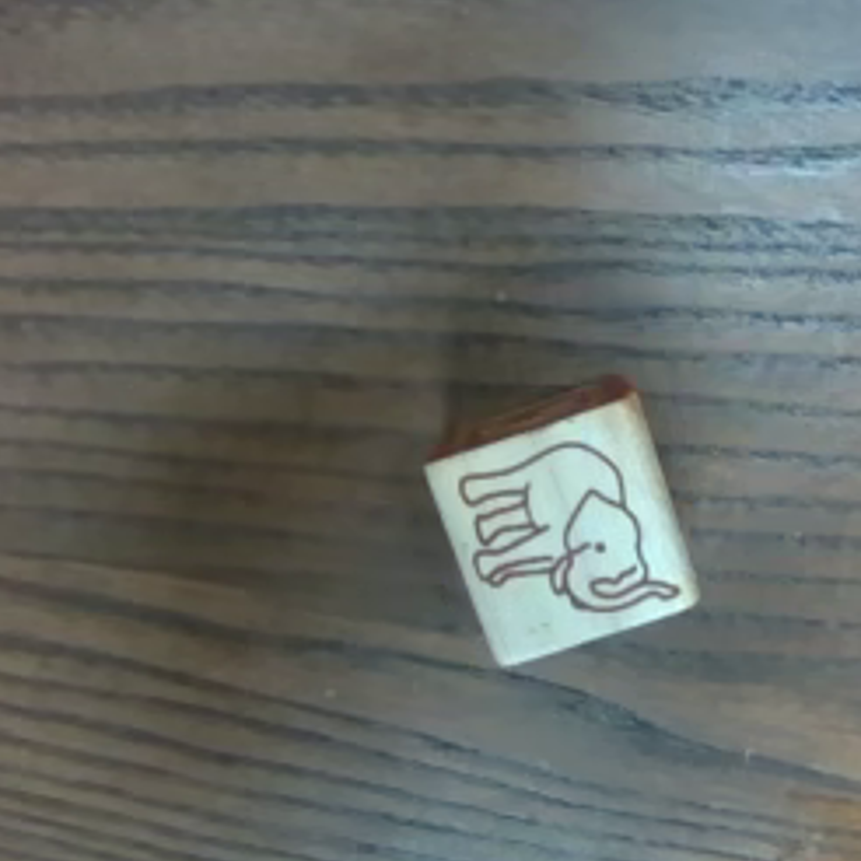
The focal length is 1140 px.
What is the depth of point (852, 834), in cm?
19.9
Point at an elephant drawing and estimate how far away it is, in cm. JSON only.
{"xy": [554, 537], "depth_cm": 15.2}
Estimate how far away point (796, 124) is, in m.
0.168
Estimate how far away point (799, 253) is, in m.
0.173
